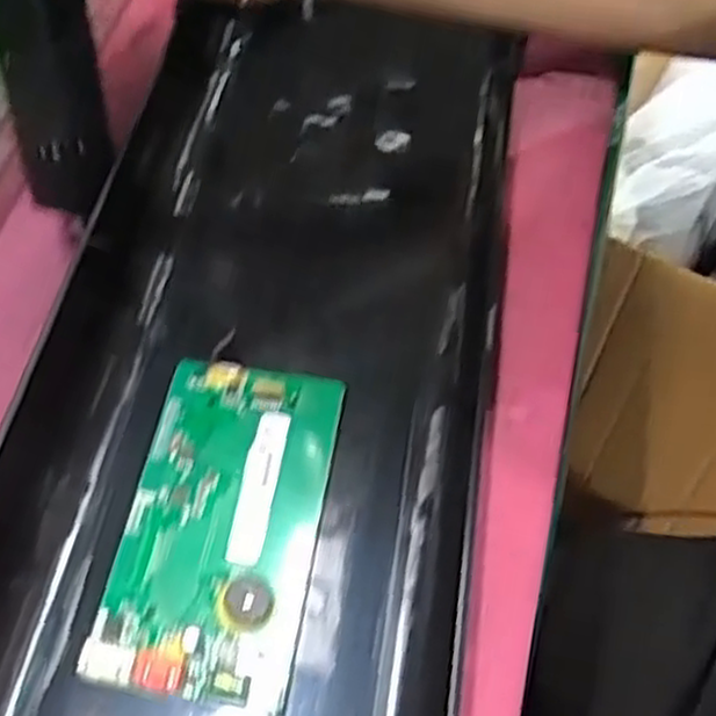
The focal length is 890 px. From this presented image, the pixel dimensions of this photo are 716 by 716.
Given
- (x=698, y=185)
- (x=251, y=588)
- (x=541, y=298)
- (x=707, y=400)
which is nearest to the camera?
(x=251, y=588)

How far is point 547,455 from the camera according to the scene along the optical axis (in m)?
0.300

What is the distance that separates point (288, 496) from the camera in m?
0.290

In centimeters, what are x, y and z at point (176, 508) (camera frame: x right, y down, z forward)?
(-5.8, 4.8, 28.8)

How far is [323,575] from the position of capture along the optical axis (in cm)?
28.1

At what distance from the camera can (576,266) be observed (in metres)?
0.343

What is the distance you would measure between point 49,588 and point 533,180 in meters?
0.241

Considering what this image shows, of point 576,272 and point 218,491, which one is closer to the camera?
point 218,491

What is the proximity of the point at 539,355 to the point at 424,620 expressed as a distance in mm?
102

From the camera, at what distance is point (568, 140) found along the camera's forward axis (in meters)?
0.371

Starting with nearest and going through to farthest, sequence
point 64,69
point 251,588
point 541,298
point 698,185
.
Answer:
point 251,588, point 64,69, point 541,298, point 698,185

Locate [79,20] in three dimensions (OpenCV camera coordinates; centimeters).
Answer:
(-9.6, -11.7, 29.5)

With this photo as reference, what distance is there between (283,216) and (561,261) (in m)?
0.153

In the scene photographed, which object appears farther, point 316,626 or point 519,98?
point 519,98

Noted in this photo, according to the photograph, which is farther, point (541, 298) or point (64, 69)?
point (541, 298)

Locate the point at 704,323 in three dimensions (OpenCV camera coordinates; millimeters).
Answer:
(229, -24, 604)

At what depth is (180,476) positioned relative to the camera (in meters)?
0.293

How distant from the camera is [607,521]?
2.464 ft

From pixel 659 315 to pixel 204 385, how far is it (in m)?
0.398

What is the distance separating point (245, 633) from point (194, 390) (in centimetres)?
8.6

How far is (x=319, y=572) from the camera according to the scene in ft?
0.922

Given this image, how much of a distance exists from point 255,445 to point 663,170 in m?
0.542

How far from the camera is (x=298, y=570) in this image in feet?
0.909
